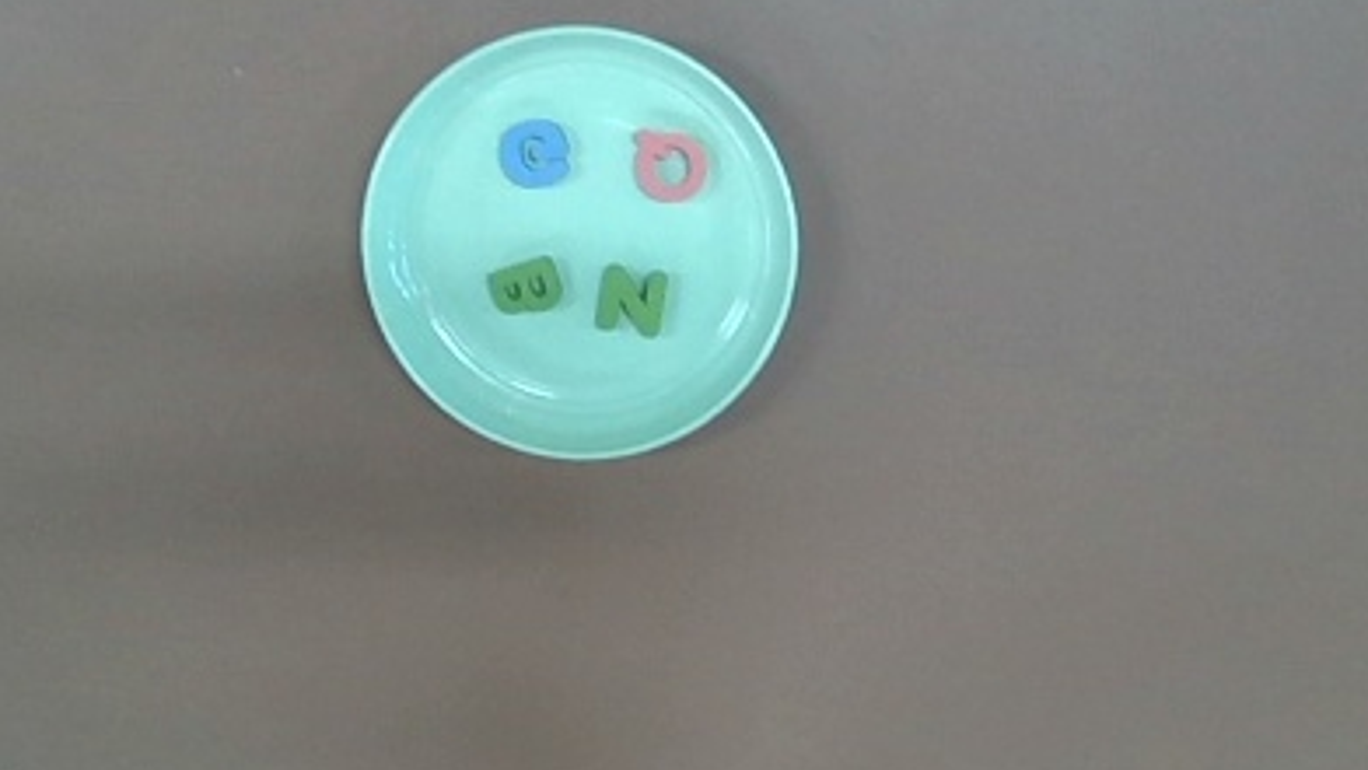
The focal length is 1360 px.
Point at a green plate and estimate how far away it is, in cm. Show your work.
Location: (582, 211)
Edges: (362, 243), (795, 243)
Span in pixels = 795 − 362 = 433 px
Physical span ≈ 19.8 cm
Distance from the camera = focal length × physical span ÷ span in pixels = 1360 × 19.8 ÷ 433 = 62.2 cm
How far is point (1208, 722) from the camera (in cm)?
67.6
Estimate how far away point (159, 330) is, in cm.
65.8
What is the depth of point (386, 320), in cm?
62.6
